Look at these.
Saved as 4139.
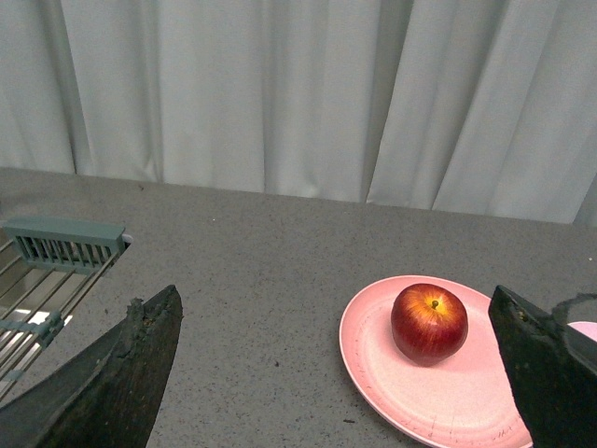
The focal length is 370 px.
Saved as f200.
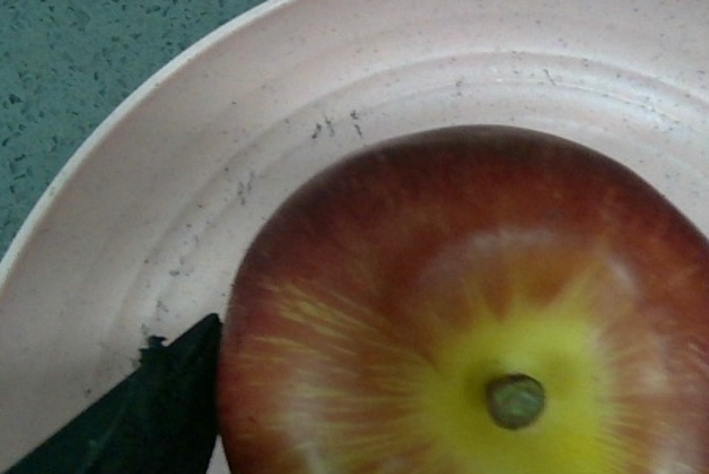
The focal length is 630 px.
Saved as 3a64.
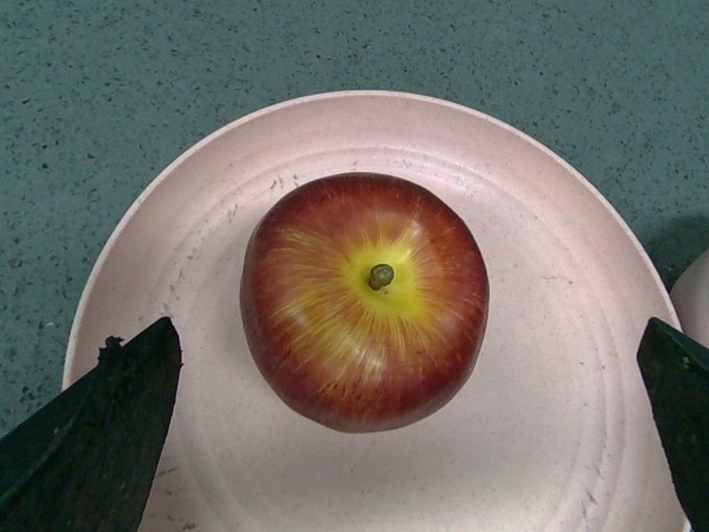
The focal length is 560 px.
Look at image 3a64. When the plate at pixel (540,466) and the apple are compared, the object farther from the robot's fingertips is the plate.
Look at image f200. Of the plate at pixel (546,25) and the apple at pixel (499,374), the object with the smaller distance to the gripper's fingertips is the apple.
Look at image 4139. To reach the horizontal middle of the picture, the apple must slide left.
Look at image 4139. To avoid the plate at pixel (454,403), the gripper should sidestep left.
